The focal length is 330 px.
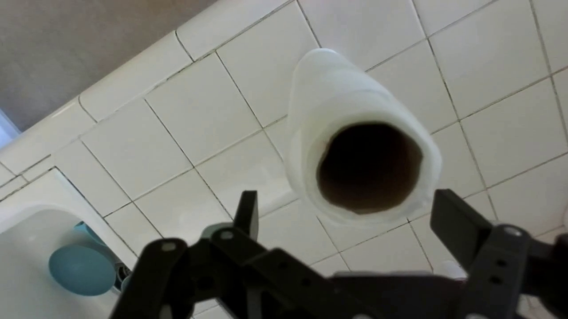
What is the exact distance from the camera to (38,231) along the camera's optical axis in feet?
2.335

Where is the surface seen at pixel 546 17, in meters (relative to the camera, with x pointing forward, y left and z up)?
(0.366, -0.292, 0.162)

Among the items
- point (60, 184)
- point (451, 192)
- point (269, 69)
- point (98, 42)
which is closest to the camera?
point (451, 192)

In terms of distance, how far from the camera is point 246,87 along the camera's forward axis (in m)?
0.406

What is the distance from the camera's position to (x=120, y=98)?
16.38 inches

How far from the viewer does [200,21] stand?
378mm

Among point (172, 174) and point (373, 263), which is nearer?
point (172, 174)

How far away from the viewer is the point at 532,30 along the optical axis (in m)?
0.372

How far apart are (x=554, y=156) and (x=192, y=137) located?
0.480 m

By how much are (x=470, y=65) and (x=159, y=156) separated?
412 mm

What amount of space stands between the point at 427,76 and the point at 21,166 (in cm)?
56.0

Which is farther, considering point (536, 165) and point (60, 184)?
point (60, 184)

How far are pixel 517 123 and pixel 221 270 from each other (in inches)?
17.54

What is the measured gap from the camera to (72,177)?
46.3 centimetres

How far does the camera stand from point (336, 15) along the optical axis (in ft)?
1.213

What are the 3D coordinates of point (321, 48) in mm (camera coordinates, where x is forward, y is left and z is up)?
(385, -42, 134)

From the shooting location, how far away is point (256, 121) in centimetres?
42.2

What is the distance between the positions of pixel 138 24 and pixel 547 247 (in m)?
1.442

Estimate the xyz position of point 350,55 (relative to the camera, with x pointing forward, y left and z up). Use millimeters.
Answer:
(387, -76, 127)

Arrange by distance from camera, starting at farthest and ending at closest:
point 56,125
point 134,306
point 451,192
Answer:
point 56,125 > point 451,192 > point 134,306

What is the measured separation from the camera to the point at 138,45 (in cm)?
129.4

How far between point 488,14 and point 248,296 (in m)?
0.414
